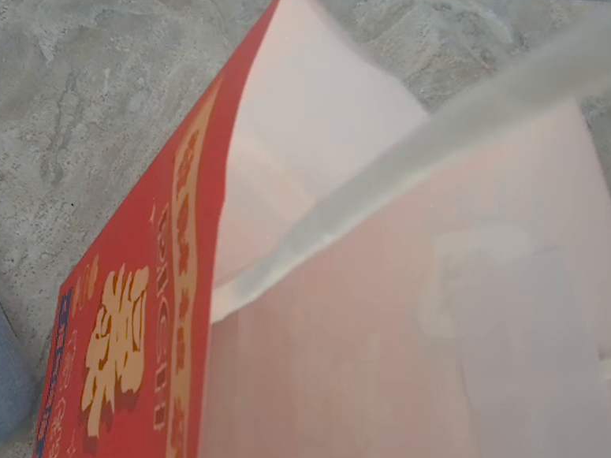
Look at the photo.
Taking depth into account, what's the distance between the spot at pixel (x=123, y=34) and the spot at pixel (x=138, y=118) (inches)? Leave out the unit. 3.2
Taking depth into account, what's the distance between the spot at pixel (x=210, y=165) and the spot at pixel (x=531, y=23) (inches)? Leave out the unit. 25.0
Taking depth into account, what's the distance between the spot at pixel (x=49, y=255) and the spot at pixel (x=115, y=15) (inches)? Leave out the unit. 8.6
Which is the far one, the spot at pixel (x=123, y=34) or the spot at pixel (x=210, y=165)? spot at pixel (x=123, y=34)
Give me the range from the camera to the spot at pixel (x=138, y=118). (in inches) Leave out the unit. 16.7
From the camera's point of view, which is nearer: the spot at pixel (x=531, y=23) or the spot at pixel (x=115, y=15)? spot at pixel (x=115, y=15)
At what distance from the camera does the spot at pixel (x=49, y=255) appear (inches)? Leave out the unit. 14.1
